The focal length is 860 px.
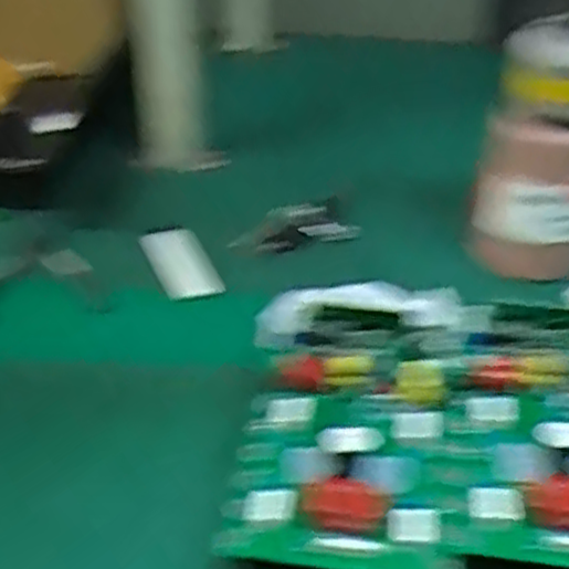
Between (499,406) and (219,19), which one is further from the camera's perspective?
(219,19)

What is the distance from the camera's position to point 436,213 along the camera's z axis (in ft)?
2.768

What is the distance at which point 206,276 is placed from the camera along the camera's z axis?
81.5 centimetres

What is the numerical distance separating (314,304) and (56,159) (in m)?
0.353

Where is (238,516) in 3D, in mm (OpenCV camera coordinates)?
(-27, 133, 488)

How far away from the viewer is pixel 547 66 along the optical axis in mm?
675

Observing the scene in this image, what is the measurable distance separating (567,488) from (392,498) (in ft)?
0.334

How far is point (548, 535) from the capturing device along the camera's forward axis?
0.475m

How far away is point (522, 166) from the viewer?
697mm

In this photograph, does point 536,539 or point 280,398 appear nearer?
point 536,539

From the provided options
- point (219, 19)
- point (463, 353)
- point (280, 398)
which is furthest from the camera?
point (219, 19)

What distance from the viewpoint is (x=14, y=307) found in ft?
2.359

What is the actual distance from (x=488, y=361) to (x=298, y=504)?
7.70 inches

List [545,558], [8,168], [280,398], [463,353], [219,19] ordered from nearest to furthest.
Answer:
1. [545,558]
2. [280,398]
3. [463,353]
4. [8,168]
5. [219,19]

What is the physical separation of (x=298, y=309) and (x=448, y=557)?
0.761 feet

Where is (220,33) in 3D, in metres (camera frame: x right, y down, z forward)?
(-0.083, -0.322, 1.118)

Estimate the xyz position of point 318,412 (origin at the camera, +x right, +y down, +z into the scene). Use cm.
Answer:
(2.2, 8.3, 55.3)

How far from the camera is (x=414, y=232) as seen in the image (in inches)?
33.53

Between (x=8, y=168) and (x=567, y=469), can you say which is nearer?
(x=567, y=469)

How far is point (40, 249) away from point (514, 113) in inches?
16.25

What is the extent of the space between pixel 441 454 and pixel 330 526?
0.093m

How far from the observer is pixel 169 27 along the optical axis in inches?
32.54

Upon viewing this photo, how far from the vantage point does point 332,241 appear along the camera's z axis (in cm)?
81.3
